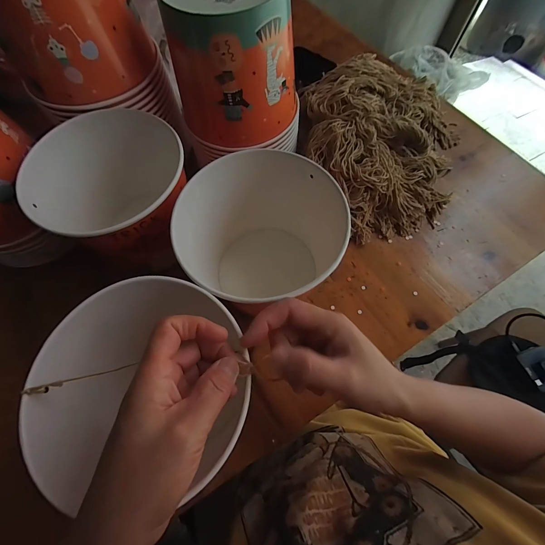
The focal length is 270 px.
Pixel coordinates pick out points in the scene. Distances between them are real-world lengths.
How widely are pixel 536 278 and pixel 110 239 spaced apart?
1448 millimetres

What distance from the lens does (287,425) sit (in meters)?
0.306

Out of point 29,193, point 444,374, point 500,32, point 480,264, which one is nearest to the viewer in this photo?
point 29,193

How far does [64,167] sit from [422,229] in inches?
18.00

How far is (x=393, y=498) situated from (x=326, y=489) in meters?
0.063

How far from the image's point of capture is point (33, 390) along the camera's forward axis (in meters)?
0.199

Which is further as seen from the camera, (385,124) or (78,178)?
(385,124)

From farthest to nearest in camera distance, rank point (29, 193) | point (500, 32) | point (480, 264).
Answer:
point (500, 32) > point (480, 264) > point (29, 193)

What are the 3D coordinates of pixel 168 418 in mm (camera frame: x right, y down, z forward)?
(-57, 81, 149)

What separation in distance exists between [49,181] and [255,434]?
350 millimetres

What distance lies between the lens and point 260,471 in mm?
342

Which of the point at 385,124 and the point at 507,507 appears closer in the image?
the point at 507,507

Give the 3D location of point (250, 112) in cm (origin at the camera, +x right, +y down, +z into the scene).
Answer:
(-2.5, -18.5, 31.3)

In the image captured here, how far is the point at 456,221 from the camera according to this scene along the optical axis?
1.276 feet

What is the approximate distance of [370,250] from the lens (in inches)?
15.03

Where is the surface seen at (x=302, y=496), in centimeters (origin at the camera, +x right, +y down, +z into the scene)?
(2.8, 20.8, 25.1)

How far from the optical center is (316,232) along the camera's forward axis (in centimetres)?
36.5

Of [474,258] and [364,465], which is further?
[474,258]

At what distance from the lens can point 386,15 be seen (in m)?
0.916

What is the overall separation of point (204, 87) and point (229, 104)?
3.0 centimetres

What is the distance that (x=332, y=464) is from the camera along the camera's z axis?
11.17 inches

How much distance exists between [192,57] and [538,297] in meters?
1.357

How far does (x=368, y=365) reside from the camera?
194 millimetres
